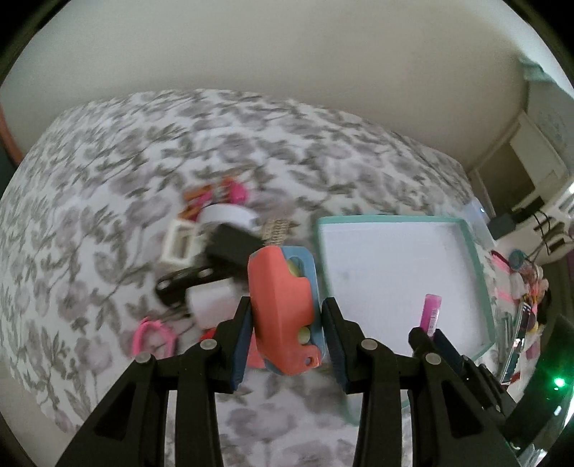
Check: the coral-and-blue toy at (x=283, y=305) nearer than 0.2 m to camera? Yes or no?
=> Yes.
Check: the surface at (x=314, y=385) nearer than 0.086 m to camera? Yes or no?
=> No.
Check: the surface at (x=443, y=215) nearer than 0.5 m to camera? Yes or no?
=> Yes.
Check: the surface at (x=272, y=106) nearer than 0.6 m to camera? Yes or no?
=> Yes.
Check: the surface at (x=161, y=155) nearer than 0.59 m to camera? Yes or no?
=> Yes.
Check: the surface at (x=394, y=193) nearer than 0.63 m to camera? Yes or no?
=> Yes.
